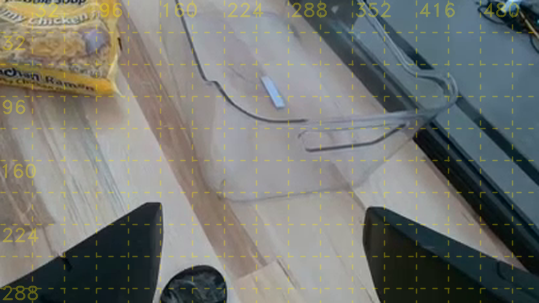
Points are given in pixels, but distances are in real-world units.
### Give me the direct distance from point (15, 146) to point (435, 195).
34.5cm

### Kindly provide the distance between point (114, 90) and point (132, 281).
27.4cm

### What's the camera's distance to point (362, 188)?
36.5cm

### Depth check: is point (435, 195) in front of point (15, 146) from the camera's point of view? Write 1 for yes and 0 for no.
0

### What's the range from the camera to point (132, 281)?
7.9cm

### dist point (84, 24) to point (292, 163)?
19.9cm

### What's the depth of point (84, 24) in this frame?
32.2cm

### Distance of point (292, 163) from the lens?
29.0cm

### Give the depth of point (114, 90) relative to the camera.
32.5cm

